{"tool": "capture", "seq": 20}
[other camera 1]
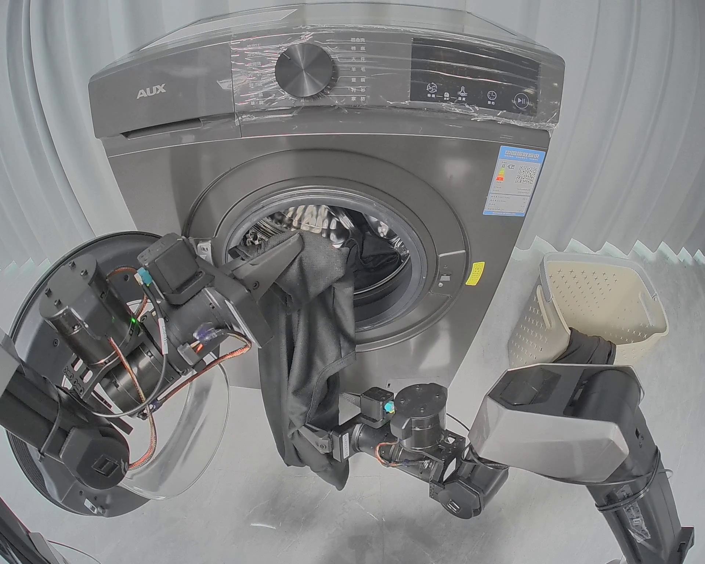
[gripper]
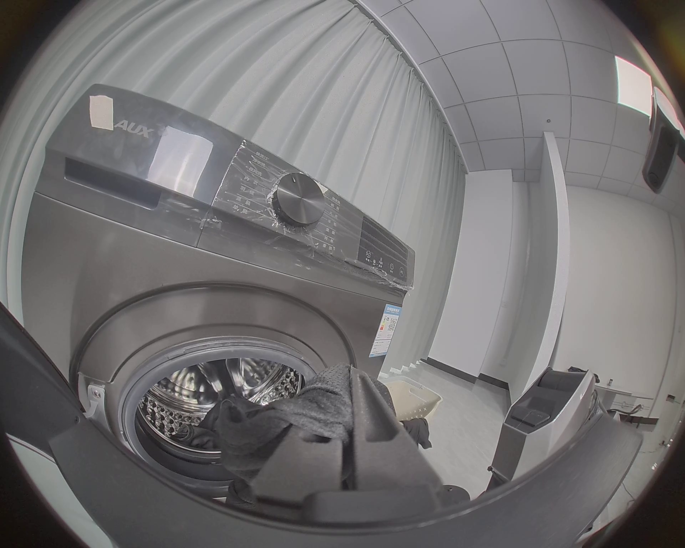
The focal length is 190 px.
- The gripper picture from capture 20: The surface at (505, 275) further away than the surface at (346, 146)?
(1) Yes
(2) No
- 1
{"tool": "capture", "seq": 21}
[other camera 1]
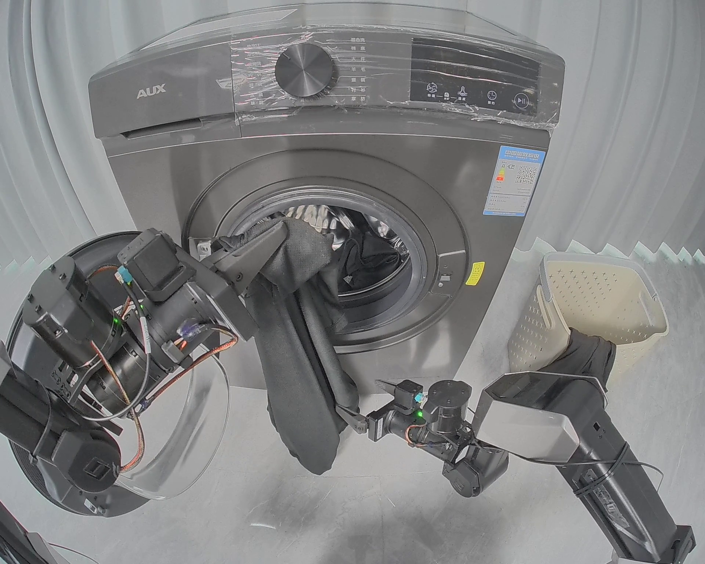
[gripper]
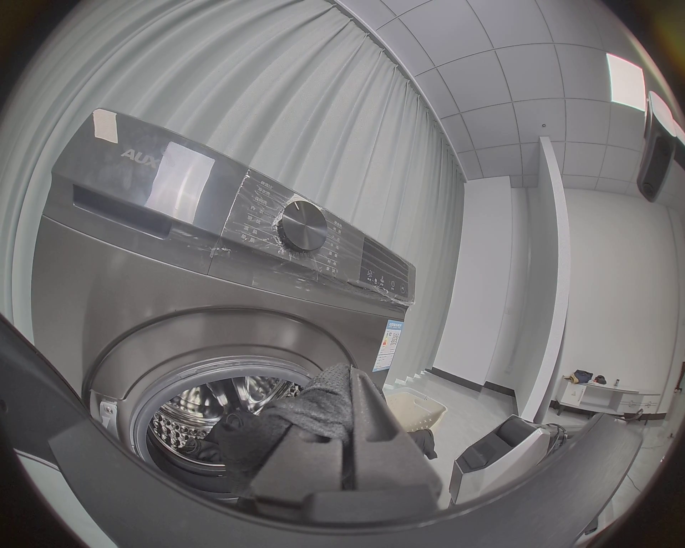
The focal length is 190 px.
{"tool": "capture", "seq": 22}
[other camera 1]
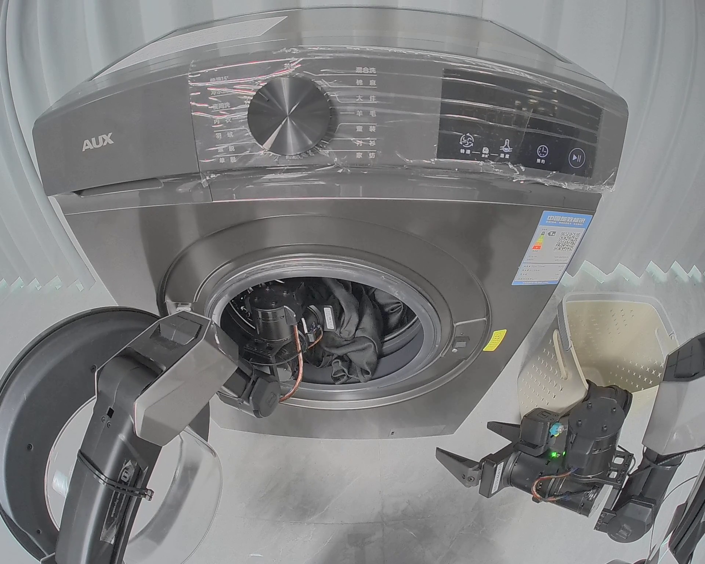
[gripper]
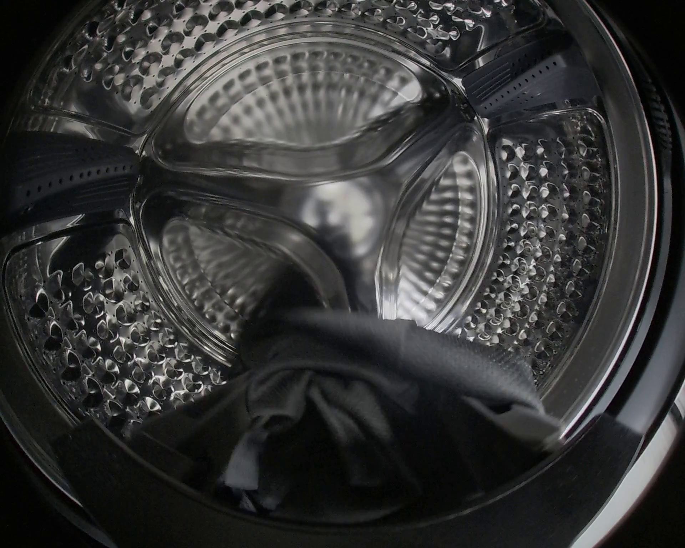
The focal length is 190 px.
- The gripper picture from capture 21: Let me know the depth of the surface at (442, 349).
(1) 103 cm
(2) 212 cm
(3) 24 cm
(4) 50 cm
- 2
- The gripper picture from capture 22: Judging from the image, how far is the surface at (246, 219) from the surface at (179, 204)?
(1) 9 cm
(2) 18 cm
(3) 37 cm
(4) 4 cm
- 1
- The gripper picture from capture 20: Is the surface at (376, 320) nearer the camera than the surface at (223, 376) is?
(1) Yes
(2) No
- 1
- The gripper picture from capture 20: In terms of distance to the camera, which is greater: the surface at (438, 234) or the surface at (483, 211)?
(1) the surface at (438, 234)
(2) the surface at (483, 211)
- 2
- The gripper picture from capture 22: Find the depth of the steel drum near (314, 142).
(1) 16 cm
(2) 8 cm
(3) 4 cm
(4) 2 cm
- 1
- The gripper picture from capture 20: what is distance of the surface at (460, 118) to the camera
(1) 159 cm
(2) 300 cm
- 1
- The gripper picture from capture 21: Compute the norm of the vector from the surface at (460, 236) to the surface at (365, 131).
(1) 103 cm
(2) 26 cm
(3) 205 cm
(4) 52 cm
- 3
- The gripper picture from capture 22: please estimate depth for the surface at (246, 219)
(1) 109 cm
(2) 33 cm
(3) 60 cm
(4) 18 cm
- 4
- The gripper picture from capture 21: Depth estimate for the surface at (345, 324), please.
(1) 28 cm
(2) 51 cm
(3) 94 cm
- 1
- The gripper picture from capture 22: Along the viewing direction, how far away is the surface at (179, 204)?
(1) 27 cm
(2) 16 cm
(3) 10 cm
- 2
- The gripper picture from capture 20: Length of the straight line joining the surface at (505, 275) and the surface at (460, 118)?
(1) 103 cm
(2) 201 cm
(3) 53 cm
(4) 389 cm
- 2
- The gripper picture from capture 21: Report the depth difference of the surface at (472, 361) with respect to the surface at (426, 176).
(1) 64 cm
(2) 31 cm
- 2
